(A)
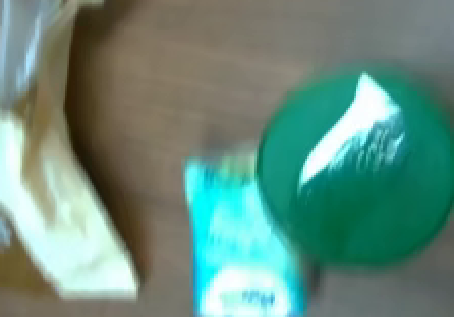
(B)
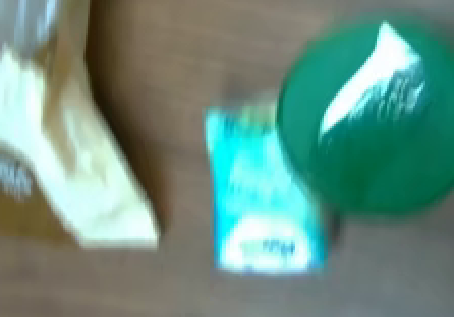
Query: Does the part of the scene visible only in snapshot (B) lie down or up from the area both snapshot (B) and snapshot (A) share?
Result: down
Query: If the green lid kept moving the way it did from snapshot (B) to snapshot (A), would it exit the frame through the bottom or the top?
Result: the bottom
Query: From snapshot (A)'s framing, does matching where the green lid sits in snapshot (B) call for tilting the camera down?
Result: yes
